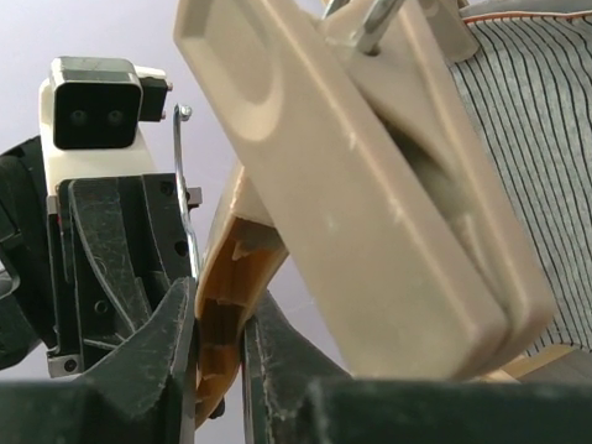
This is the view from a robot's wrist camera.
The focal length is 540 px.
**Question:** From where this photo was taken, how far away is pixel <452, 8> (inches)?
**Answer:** ~11.4 in

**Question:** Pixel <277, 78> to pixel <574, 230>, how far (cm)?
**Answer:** ~28.6 cm

